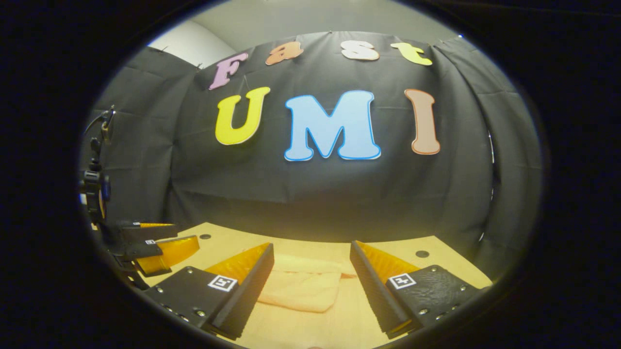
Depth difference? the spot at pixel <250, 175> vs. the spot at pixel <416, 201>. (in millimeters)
about 117 mm
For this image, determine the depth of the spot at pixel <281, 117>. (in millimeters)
about 574 mm
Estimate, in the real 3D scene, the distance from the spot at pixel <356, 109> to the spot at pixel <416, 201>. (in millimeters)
about 454 mm
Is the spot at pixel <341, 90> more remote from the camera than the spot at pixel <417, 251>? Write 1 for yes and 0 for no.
1
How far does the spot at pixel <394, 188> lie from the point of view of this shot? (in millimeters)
about 499 mm
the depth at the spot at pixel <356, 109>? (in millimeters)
about 500 mm
